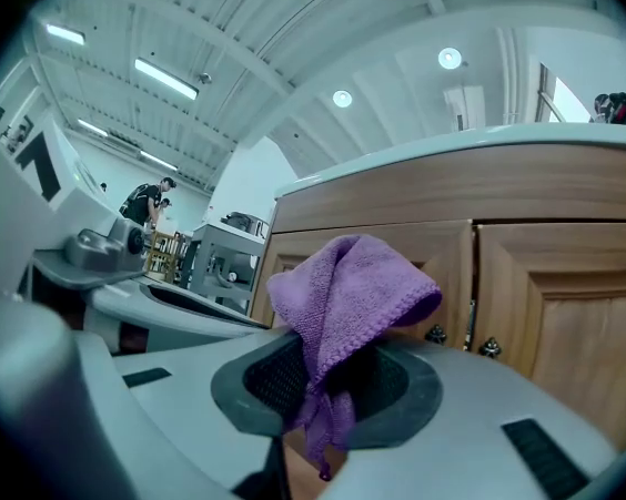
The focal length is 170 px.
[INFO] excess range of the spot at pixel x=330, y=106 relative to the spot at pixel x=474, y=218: 333.3 cm
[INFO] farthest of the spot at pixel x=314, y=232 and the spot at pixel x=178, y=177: The spot at pixel x=178, y=177
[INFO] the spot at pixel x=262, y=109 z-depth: 227.2 cm
